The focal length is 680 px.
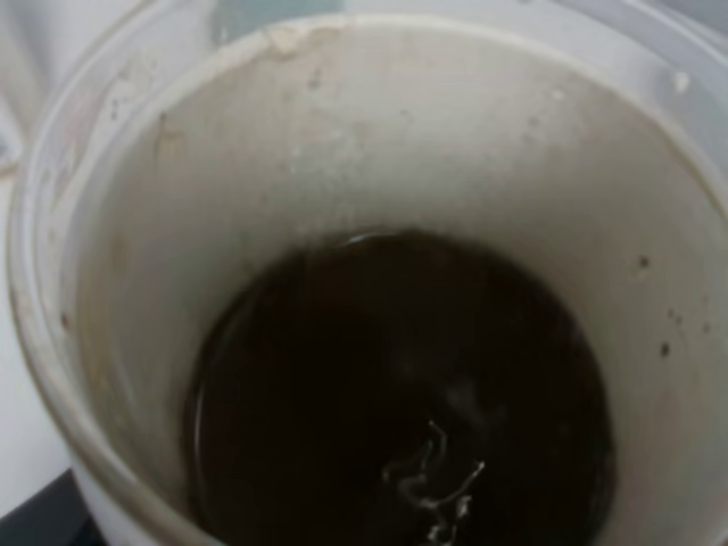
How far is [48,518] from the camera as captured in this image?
85 mm

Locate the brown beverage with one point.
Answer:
(398, 386)

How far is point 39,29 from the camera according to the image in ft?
1.09

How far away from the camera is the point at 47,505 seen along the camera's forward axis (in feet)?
0.28

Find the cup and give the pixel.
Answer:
(283,147)
